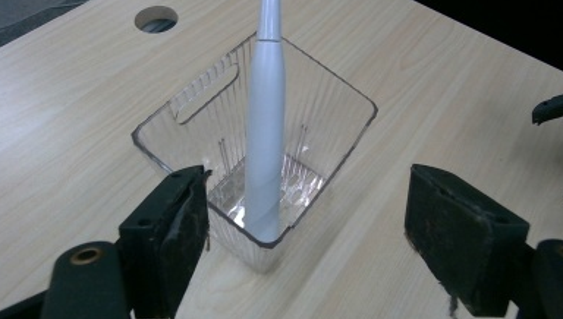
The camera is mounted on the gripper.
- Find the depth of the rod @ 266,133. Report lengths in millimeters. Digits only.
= 199
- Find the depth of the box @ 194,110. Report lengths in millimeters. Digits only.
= 188
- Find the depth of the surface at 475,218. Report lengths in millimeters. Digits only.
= 70
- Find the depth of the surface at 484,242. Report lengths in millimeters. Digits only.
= 68
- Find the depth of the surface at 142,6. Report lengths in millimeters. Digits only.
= 382
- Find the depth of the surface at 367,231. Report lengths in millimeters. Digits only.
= 262
